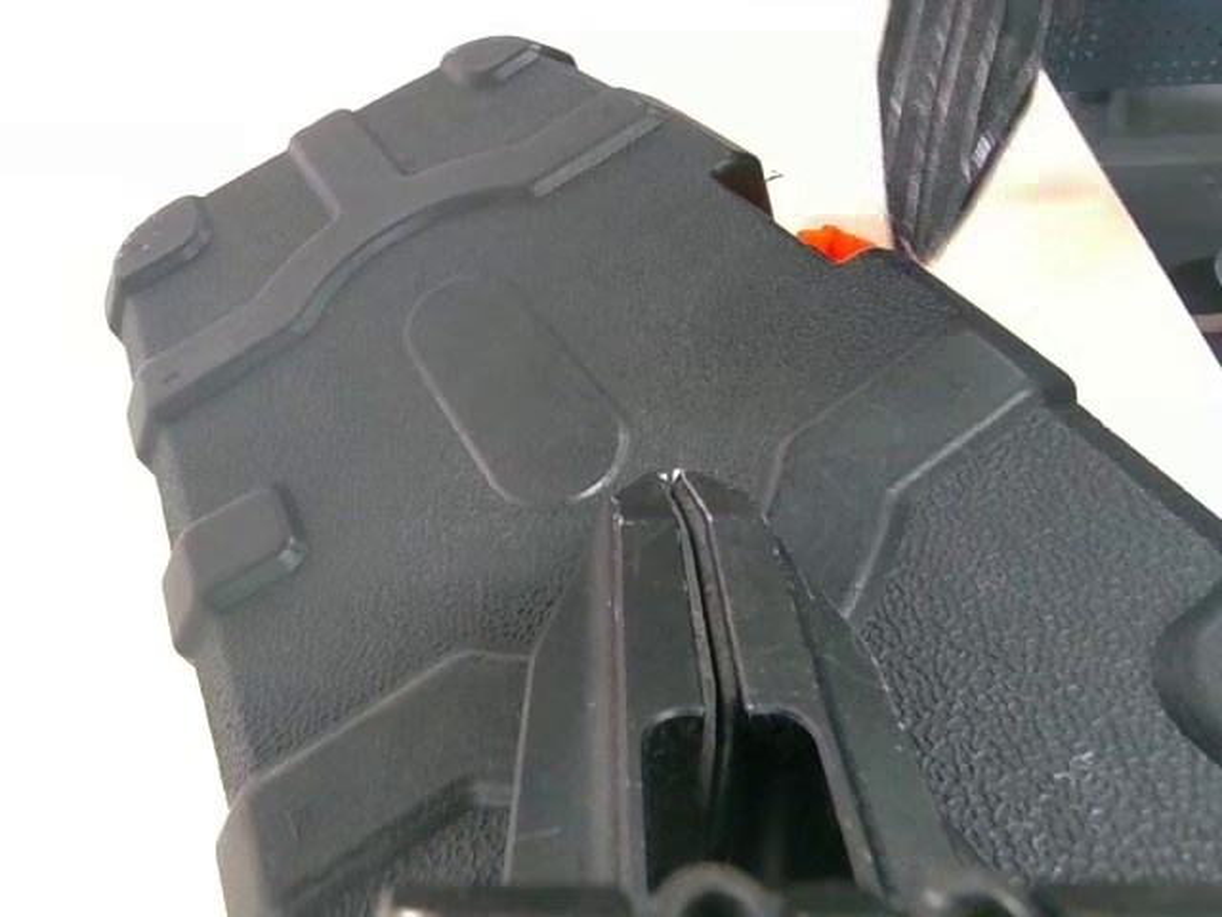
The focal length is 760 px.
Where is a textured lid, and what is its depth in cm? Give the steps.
Location: (478, 363)
Opposite edges: (160, 487), (1126, 447)
Span in pixels = √((1126 − 160)² + (487 − 447)²) = 967 px
Physical span ≈ 16.7 cm
Distance = focal length × physical span ÷ span in pixels = 760 × 16.7 ÷ 967 = 13.1 cm
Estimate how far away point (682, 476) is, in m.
0.104
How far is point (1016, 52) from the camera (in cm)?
13.8
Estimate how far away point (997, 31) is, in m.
0.137
